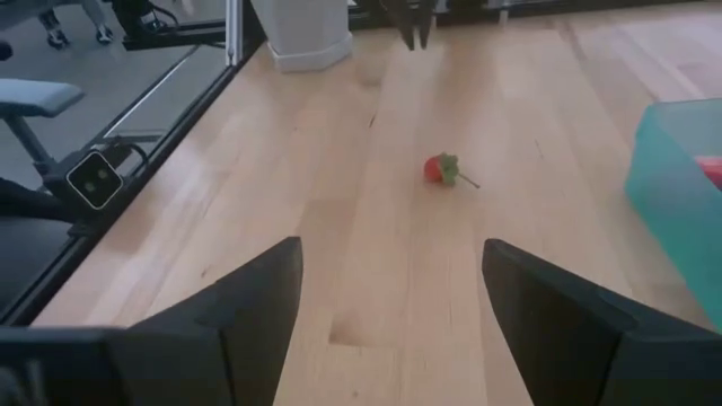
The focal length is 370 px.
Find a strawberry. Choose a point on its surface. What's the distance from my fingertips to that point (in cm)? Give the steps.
Where the fingertips would meet: pixel (396, 264), depth ≈ 10.9 cm
Strawberry: pixel (442, 173), depth ≈ 32.0 cm
Forward = object depth − fingertip depth = 32.0 − 10.9 = 21.1 cm
Right of the fingertips ≈ 6.1 cm
Down from the fingertips ≈ -4.4 cm
Total distance = √(forward² + right² + down²) = √(21.1² + 6.1² + (-4.4)²) = 22.4 cm
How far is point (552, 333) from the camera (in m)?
0.07
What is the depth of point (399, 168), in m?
0.35
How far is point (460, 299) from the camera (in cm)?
24.2
